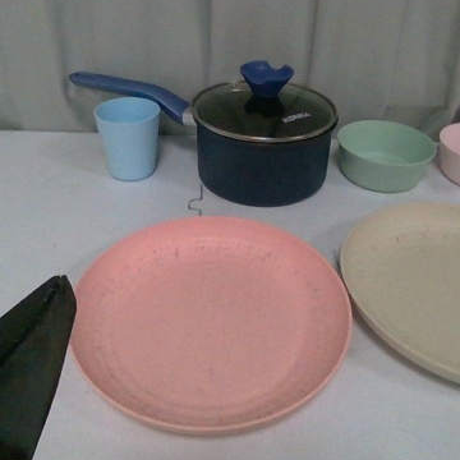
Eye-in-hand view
the beige plate @ <422, 265> left or right of hand:
right
finger-to-pink plate @ <215, 320> gap:
14 inches
the beige plate @ <422, 265> forward offset from the fingertips along the gripper's axis:
12 inches
